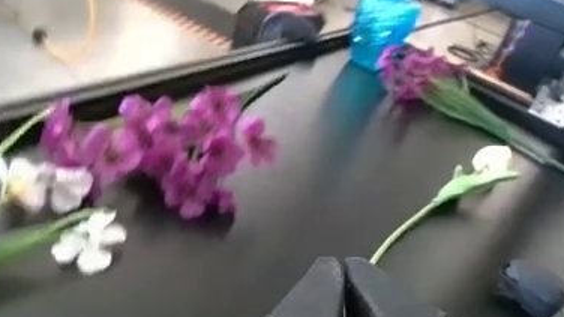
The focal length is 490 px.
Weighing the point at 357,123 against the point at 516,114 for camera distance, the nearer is the point at 357,123.
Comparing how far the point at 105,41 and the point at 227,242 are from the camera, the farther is the point at 105,41.
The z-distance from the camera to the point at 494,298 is 33.0 centimeters.
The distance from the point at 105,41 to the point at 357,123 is 237.1 centimeters.
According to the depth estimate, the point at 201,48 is 286.4 centimeters from the camera.
